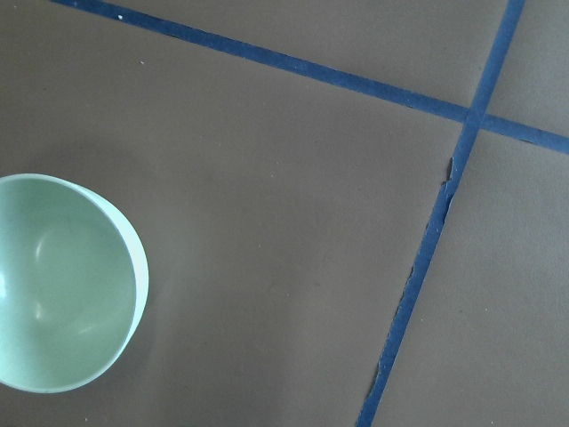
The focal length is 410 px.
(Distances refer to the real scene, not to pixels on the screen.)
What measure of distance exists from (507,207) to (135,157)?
256 mm

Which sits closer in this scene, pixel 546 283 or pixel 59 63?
pixel 546 283

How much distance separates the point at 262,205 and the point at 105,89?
0.457ft

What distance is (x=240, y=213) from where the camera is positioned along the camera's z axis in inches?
11.34

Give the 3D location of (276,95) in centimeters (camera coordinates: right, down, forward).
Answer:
(-0.7, -7.9, 28.0)

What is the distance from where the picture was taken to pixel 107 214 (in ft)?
0.81

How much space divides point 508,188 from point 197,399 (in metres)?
0.26

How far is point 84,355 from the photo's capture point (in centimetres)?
27.1

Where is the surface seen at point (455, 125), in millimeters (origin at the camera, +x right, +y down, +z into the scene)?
(111, -56, 269)

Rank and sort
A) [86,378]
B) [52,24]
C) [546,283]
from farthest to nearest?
[52,24]
[546,283]
[86,378]

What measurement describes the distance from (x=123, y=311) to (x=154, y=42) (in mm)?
189

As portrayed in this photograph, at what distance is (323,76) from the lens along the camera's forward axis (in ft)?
0.90

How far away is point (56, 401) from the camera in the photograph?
1.031 ft

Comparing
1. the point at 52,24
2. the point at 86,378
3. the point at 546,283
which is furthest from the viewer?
the point at 52,24

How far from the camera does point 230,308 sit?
29.4 centimetres

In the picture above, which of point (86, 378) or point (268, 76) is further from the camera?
point (268, 76)

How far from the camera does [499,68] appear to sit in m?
0.26

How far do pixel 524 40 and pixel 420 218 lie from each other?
13.0cm

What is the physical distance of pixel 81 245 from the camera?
293mm

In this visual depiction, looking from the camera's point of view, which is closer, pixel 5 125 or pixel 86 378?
pixel 86 378

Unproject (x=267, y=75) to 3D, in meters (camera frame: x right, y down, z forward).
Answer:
(-0.013, -0.093, 0.279)

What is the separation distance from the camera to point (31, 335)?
0.924 feet

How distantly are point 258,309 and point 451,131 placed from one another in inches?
7.01
